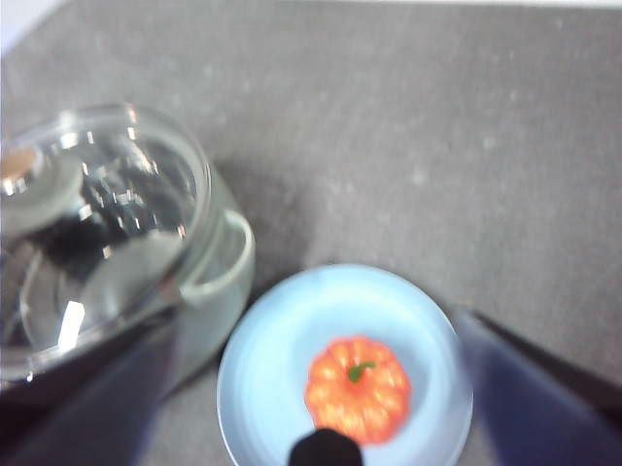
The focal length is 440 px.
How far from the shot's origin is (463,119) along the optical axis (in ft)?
1.636

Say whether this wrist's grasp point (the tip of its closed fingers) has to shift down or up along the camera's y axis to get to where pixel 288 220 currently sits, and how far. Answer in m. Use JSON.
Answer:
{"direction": "up", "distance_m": 0.037}

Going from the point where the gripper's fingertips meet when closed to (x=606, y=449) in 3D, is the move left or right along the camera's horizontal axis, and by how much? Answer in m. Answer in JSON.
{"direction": "right", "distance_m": 0.048}

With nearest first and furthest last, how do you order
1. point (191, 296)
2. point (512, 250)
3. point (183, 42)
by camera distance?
point (191, 296) < point (512, 250) < point (183, 42)

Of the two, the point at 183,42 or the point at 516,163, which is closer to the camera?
the point at 516,163

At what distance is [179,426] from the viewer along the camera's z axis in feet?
1.210

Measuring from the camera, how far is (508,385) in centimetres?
10.0

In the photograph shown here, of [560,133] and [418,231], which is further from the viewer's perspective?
[560,133]

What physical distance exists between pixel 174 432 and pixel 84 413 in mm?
325

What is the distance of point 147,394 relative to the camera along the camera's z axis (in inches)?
4.14

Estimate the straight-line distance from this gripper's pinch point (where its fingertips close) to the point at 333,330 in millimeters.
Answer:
262

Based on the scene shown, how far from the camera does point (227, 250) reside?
0.328 meters

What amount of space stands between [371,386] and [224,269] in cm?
13.5

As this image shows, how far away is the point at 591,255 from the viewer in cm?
39.0

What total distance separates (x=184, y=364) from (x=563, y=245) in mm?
343

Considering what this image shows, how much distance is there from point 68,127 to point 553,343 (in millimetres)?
446

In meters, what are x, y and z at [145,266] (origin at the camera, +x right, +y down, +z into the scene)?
(-0.175, 0.035, 0.444)

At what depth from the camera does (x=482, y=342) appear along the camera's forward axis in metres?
0.111

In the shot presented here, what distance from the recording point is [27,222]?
0.959 feet

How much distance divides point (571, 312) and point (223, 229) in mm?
293

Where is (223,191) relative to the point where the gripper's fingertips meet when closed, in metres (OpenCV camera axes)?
(-0.075, -0.057, 0.210)

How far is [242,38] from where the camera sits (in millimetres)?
652

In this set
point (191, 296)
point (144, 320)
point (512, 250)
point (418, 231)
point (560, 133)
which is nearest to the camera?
point (144, 320)

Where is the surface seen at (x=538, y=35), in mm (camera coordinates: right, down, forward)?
(277, -248, 554)

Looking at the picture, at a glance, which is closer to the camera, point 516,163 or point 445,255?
point 445,255

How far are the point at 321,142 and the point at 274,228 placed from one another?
0.417 ft

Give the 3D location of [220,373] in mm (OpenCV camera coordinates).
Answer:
(-80, 116, 358)
